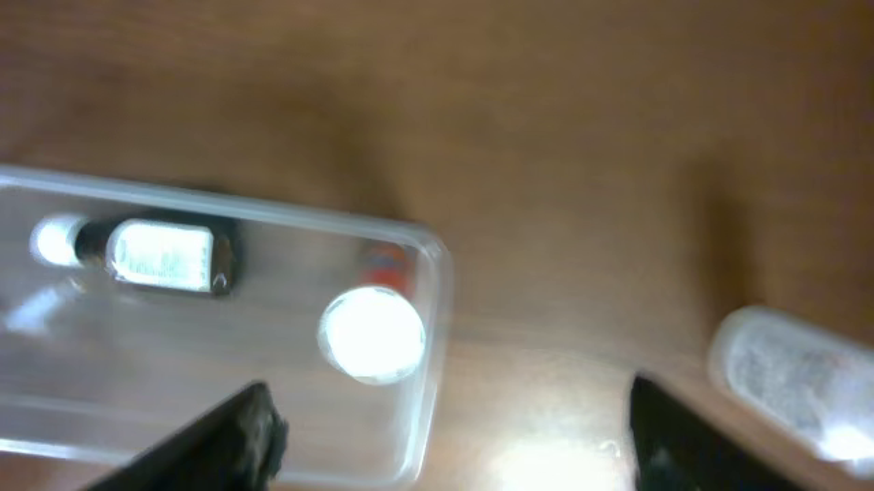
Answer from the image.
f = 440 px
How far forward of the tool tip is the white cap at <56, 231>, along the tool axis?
Around 16.5 centimeters forward.
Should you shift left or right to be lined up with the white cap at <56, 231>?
From what I can see, left.
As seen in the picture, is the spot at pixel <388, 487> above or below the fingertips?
The spot at pixel <388, 487> appears below the fingertips in the picture.
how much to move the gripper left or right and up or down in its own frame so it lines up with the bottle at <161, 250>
Move 15.5 centimeters left and 3.6 centimeters down.
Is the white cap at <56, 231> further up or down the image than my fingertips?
The white cap at <56, 231> is further up in the image.
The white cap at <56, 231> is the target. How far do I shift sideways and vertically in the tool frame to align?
Go 22.3 centimeters left and 2.9 centimeters down.
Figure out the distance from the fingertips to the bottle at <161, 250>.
Estimated at 22.1 centimeters.
